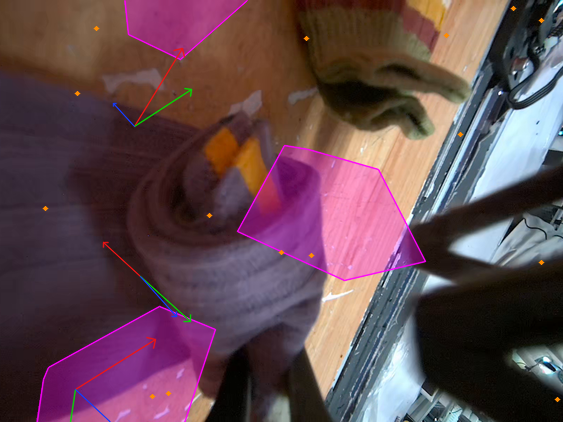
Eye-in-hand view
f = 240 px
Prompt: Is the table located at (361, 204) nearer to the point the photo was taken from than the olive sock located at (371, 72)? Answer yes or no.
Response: no

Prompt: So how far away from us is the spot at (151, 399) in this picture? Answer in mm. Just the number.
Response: 104

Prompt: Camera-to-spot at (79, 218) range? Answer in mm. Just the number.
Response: 61

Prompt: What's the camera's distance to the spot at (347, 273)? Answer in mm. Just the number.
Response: 171

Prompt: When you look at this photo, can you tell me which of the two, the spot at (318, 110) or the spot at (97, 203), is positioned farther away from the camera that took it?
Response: spot at (318, 110)

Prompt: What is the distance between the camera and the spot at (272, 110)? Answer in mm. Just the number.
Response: 89

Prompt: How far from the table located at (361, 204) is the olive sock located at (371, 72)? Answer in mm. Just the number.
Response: 91

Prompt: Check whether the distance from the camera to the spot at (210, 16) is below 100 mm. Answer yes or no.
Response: yes

